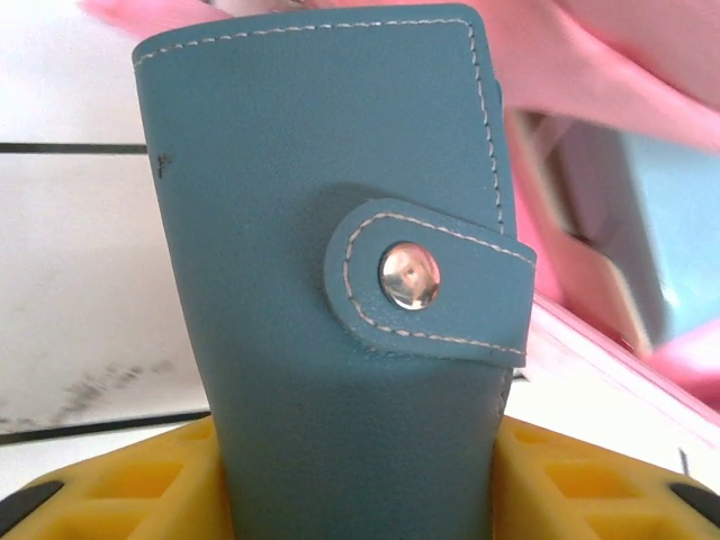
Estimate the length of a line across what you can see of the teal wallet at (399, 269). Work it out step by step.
True size ≈ 5.2 cm
Opposite edges: (185, 315), (520, 244)
Apparent size = √((520 - 185)² + (315 - 244)²) = 342 px
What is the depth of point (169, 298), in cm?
16.2
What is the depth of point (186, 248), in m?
0.063
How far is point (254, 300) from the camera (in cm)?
6.1
